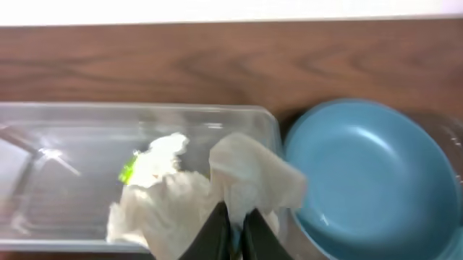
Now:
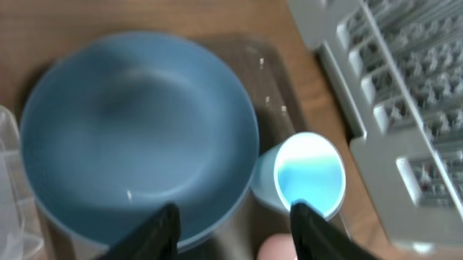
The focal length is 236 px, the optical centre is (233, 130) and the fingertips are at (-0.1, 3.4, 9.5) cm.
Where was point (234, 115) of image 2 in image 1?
[431, 181]
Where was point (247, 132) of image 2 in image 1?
[443, 201]
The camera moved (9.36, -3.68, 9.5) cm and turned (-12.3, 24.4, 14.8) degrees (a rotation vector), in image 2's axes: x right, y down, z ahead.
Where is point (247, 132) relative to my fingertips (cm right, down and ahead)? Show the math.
In image 1: (443, 201)
Lens distortion: small
Corrected for the turn = (443, 201) rotated by (12.3, -24.4, -14.8) degrees = (307, 107)
Parallax in x = 307 − 247 = 60 px
Pixels from centre = 307 − 233 = 74 px
Depth = (focal length × move right − pixels from centre × move ahead) ÷ parallax = (236 × 9.36 − 74 × 9.5) ÷ 60 = (2208.96 − 703) ÷ 60 = 1505.96 ÷ 60 = 25.1 cm
Right of the camera = (x − centre x) × depth ÷ focal length = (247 − 233) × 25.1 ÷ 236 = 1.5 cm
Down from the camera = (y − centre y) × depth ÷ focal length = (132 − 130) × 25.1 ÷ 236 = 0.2 cm
Offset = (right, down, depth) − fingertips = (1.5, 0.2, 25.1) − (-0.1, 3.4, 9.5) = (1.6, -3.2, 15.6) cm
If I closed now, would that point be between the fingertips? no
